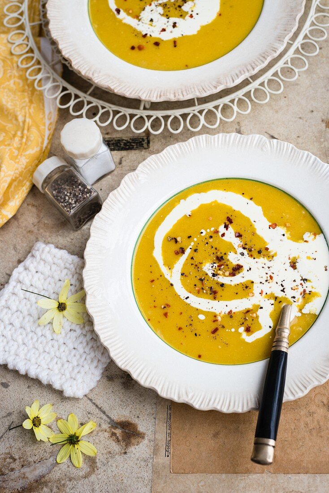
* **camera-to-white shaker lid near x=81, y=138 distance (cm):** 63
* **estimated width of the white shaker lid near x=81, y=138 (cm):** 4
* **the black spoon handle tip-to-tip length (cm):** 13
* **length of the flower stem near x=36, y=293 (cm):** 3
* **the black spoon handle near x=273, y=393 to the white shaker lid near x=81, y=138 dist (cm):** 29
